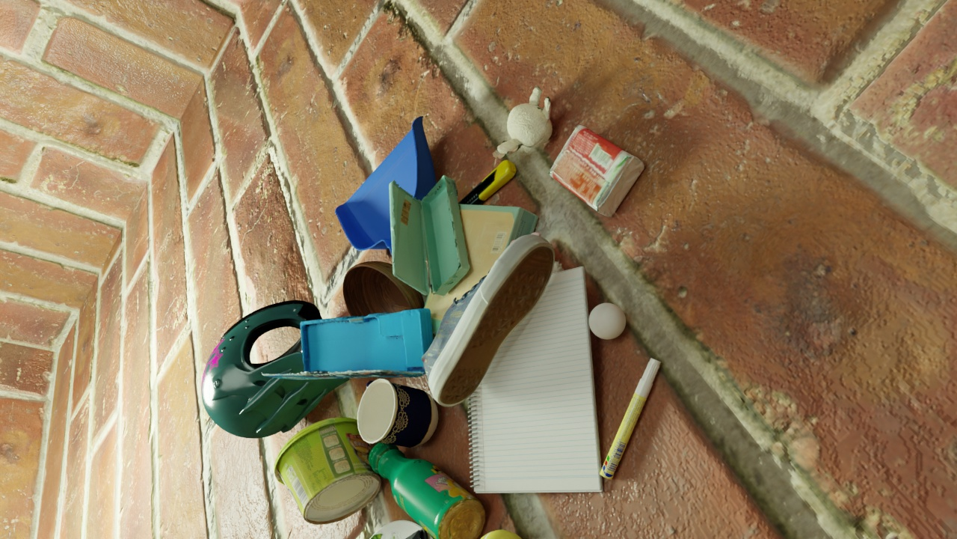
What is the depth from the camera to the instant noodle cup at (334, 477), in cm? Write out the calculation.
Opposite edges: (305, 428), (350, 515)
Physical span parallel to the image plane ≈ 14.2 cm
Apparent span = sqrt((350 - 305)^2 + (515 - 428)^2) = 98 px
Focal length ≈ 690 px
Depth = focal length * physical span / apparent span = 690 * 14.2 / 98 = 100.0 cm
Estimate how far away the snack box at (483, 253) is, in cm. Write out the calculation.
Opposite edges: (538, 218), (432, 326)
Physical span parallel to the image plane ≈ 20.9 cm
Apparent span = sqrt((538 - 432)^2 + (326 - 218)^2) = 151 px
Depth = focal length * physical span / apparent span = 690 * 20.9 / 151 = 95.5 cm
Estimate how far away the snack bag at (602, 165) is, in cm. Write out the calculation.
Opposite edges: (562, 148), (628, 192)
Physical span parallel to the image plane ≈ 9.8 cm
Apparent span = sqrt((628 - 562)^2 + (192 - 148)^2) = 79 px
Depth = focal length * physical span / apparent span = 690 * 9.8 / 79 = 85.6 cm
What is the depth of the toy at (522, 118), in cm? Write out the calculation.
Opposite edges: (537, 86), (512, 152)
Physical span parallel to the image plane ≈ 9.8 cm
Apparent span = sqrt((537 - 512)^2 + (152 - 86)^2) = 71 px
Depth = focal length * physical span / apparent span = 690 * 9.8 / 71 = 95.2 cm
